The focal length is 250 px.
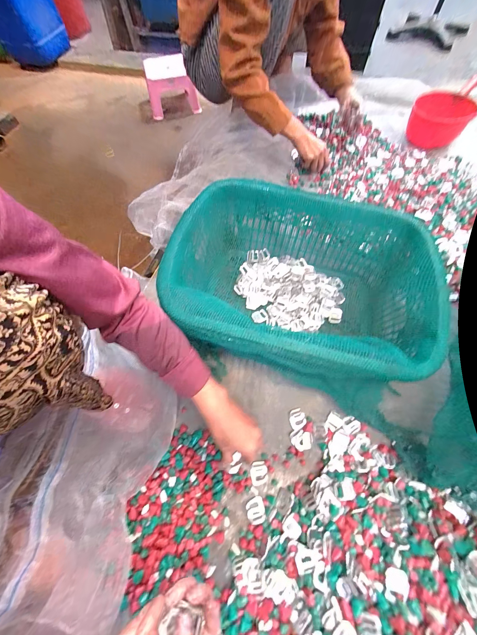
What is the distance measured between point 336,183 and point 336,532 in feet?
2.919

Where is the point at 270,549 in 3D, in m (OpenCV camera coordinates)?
(0.048, 0.347, 0.378)

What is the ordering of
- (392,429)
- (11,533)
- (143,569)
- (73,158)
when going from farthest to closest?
(73,158) → (392,429) → (143,569) → (11,533)

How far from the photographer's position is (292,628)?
0.326 metres

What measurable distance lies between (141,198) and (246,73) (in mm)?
420

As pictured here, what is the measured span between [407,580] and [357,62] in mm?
2584

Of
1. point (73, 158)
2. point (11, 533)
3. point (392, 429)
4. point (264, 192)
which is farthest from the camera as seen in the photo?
point (73, 158)

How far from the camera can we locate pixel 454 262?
634 millimetres

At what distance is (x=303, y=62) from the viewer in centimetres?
112.6

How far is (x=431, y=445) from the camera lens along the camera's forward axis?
0.448m

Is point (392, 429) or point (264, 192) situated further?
point (264, 192)

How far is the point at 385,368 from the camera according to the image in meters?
0.359

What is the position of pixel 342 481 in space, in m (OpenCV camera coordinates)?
(0.170, 0.271, 0.416)

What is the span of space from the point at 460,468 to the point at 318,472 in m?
0.247

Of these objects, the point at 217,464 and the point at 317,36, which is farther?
the point at 317,36

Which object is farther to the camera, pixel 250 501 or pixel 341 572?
pixel 250 501

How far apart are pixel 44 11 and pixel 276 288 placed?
7.096 feet

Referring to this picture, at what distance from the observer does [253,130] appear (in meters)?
0.821

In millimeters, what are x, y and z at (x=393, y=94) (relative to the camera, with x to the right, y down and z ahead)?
(664, -958, 1095)

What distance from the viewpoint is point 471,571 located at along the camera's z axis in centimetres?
33.5

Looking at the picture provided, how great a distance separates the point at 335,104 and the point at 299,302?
1033 millimetres

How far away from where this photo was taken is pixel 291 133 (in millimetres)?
762

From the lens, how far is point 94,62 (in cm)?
155.7
